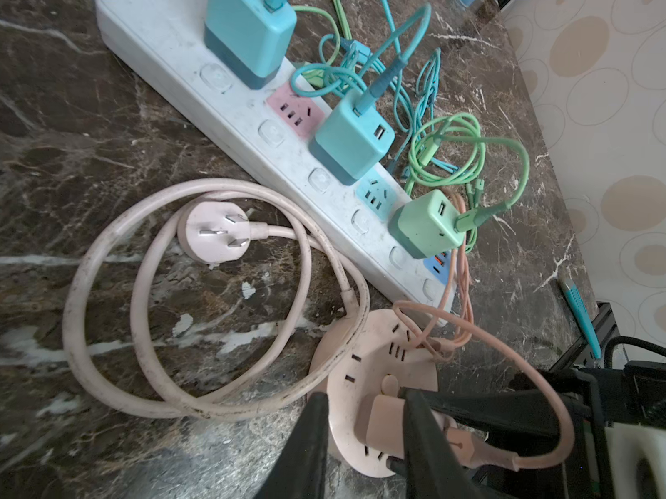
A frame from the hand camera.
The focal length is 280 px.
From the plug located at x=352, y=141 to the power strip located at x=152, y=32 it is 122 mm.
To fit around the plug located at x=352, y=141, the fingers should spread 49 mm.
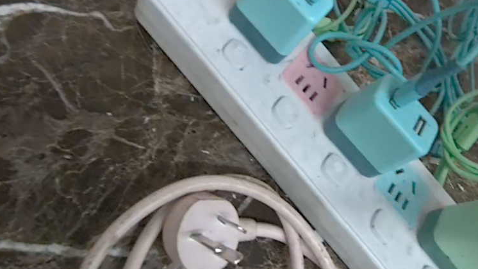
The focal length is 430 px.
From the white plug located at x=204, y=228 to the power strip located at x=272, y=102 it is 75 mm.
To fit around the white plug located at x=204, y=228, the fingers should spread 41 mm.
